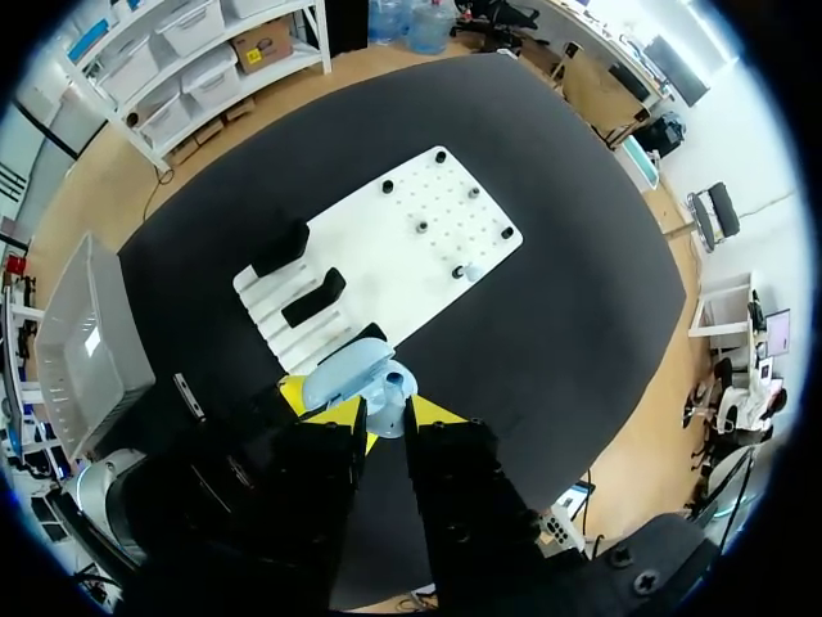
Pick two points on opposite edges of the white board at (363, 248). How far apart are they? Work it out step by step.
Real size: about 15.8 cm
Edge pixels: (332, 206), (421, 326)
Size in the image = sqrt((421 - 332)^2 + (326 - 206)^2) = 149 px
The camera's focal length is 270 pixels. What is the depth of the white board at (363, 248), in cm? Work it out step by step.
Depth = focal length * real size / size in the image = 270 * 15.8 / 149 = 28.6 cm
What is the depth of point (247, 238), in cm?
27.3
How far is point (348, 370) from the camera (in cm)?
11.7
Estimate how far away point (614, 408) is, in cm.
28.0
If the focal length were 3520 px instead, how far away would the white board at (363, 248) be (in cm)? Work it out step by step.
Depth = focal length * real size / size in the image = 3520 * 15.8 / 149 = 373.3 cm
